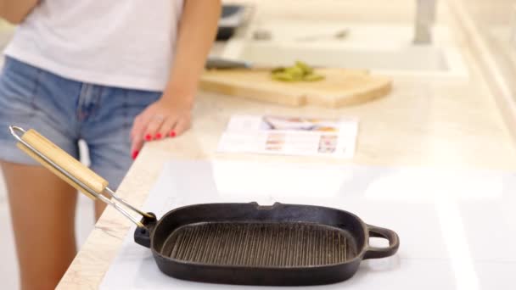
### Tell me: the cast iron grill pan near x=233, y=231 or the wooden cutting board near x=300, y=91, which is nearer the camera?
cast iron grill pan

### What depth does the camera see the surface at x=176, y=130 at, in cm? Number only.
169.9

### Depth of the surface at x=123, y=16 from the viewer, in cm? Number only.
169.1

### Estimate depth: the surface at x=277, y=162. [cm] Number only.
160.1

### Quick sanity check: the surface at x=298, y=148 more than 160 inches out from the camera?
No.

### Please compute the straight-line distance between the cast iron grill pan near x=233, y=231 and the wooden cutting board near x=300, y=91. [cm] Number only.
55.7

